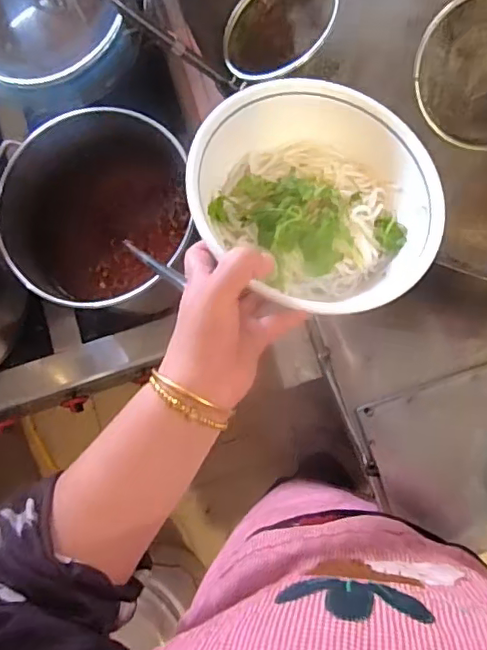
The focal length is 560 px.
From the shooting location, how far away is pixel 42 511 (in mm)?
367

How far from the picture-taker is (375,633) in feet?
0.877

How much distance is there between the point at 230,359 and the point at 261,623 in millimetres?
158

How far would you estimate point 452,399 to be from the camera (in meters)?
0.582

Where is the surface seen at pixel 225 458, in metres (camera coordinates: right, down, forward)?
(-0.040, 0.329, 1.410)

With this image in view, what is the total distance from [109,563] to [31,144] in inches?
27.47

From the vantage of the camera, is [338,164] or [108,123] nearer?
[338,164]

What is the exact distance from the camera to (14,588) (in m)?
0.348

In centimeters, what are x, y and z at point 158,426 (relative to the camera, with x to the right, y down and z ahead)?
(-5.5, 6.7, 38.2)

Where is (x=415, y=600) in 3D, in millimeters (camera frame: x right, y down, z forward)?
(93, 148, 300)

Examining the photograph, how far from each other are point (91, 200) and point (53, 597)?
712 mm

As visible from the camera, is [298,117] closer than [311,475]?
Yes

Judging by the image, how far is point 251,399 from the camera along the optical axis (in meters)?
1.409

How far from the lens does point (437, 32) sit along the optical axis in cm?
51.2

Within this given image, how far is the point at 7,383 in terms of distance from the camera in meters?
1.100

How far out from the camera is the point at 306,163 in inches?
17.96

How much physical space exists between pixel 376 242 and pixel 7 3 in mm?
761

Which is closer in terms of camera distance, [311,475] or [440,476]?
[440,476]

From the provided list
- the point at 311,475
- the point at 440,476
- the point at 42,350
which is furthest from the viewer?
the point at 311,475

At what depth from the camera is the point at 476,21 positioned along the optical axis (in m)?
0.502

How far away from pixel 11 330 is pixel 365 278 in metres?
0.797

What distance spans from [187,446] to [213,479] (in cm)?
106.9

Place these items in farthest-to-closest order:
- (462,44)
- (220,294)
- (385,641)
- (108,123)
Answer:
(108,123) → (462,44) → (220,294) → (385,641)
